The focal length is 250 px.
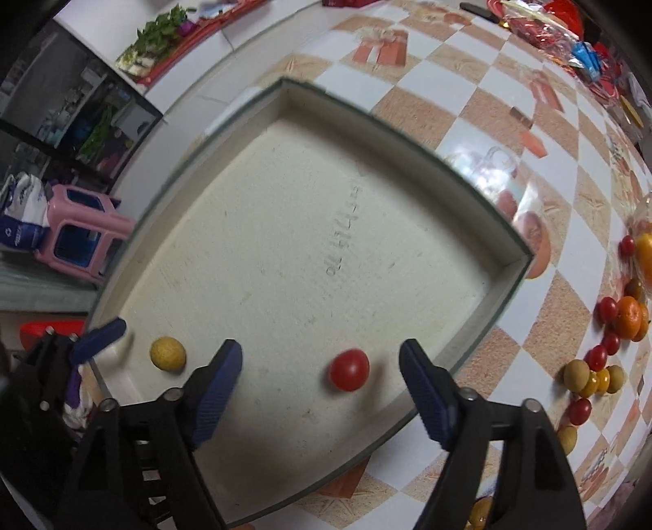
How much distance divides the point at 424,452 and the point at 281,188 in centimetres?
20.5

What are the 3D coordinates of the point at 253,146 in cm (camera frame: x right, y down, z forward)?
(-5.3, -10.5, 17.5)

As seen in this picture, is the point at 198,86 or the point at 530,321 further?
the point at 198,86

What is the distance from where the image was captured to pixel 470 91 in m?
0.15

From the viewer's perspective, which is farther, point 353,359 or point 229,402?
point 229,402

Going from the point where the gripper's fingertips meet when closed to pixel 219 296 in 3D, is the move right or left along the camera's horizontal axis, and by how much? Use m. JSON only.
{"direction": "left", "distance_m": 0.069}

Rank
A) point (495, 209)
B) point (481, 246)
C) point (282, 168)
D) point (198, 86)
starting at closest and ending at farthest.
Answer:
point (495, 209) < point (481, 246) < point (282, 168) < point (198, 86)

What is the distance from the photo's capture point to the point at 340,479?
0.14 meters

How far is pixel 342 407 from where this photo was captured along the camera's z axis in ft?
0.46

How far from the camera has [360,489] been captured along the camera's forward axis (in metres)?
0.13

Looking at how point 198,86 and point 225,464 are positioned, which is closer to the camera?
point 225,464

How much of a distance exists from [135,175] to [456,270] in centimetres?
146.0

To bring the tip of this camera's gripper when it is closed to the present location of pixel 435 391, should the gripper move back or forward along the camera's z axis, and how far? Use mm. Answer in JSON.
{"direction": "back", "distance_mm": 56}

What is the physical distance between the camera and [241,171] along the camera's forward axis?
173 mm

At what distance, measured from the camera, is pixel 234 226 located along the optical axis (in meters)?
0.17

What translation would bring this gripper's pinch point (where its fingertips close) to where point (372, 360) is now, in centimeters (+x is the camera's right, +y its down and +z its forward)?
(3.0, 1.1, 1.0)

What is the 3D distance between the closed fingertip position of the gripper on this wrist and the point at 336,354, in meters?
0.02

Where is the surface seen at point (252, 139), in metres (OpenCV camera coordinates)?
(-0.054, -0.111, 0.174)

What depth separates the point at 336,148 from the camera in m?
0.16

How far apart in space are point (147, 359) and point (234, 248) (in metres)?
0.12

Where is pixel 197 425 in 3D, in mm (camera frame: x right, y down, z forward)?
(-38, 46, 62)

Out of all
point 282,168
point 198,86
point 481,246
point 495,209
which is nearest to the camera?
point 495,209

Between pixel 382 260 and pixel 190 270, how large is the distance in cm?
13.5

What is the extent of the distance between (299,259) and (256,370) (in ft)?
0.25

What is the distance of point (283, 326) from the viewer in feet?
0.49

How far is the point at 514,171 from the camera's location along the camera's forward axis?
0.14 meters

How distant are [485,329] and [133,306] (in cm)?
25.9
